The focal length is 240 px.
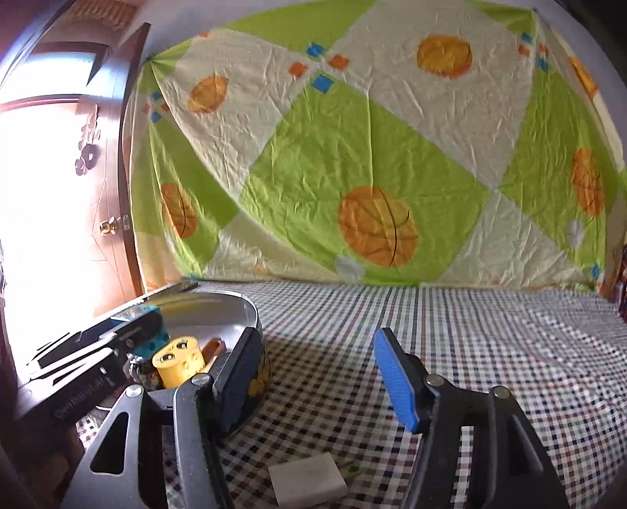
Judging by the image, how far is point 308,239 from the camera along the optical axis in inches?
19.83

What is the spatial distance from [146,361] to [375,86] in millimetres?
563

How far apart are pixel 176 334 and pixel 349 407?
0.291 m

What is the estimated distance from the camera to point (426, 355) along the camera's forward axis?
0.871 ft

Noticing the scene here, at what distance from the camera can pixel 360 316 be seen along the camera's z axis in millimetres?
384

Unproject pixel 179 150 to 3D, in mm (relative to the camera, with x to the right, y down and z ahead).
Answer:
(-376, -326, 523)

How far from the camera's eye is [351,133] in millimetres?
400

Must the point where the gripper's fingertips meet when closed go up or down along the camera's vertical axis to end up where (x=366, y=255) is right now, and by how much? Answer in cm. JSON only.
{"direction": "up", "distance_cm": 6.4}

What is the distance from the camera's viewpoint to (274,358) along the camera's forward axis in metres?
0.290

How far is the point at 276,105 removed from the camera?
0.419 metres

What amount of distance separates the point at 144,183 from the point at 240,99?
1.343 ft

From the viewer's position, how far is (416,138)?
1.212 feet

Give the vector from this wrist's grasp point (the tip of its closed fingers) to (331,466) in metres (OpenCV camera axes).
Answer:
(0.010, 0.113, 0.009)

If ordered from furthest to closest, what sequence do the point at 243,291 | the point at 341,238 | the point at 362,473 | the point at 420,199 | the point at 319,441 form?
1. the point at 243,291
2. the point at 341,238
3. the point at 420,199
4. the point at 319,441
5. the point at 362,473

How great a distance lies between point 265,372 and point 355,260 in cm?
31.5

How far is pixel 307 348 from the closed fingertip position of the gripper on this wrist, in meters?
0.194

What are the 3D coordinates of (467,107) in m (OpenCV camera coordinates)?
(0.291, -0.312, 0.315)

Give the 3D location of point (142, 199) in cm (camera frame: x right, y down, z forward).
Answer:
(-54.8, -22.2, 58.7)

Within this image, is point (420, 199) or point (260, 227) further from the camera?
point (260, 227)

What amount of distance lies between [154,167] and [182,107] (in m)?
0.201

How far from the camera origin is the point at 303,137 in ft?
1.398

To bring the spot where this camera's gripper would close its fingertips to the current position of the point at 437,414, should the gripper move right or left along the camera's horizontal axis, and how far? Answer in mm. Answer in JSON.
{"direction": "right", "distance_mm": 36}

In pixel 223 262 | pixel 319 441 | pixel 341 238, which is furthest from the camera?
pixel 223 262

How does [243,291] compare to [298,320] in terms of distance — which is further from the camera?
[243,291]

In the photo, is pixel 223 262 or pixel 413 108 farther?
pixel 223 262

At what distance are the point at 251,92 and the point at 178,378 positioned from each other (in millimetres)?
558

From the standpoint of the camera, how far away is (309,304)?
44.5cm
